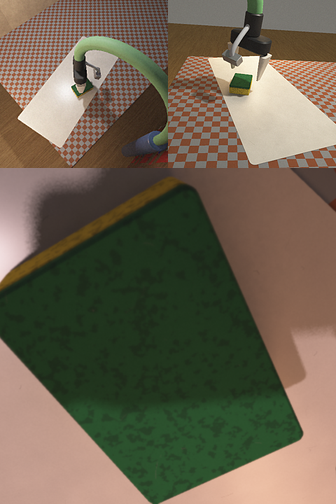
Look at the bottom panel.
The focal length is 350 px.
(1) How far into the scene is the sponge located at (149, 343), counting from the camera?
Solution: I'd estimate 10.4 centimetres.
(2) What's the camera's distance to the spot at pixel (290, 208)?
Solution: 12.1 centimetres from the camera.
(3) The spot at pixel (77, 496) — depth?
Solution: Approximately 17.4 centimetres.
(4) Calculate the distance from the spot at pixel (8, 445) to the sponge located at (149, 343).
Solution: About 9.4 centimetres apart.
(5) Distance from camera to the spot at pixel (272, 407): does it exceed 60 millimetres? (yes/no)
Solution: yes
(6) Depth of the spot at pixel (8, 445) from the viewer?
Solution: Close to 15.2 centimetres.
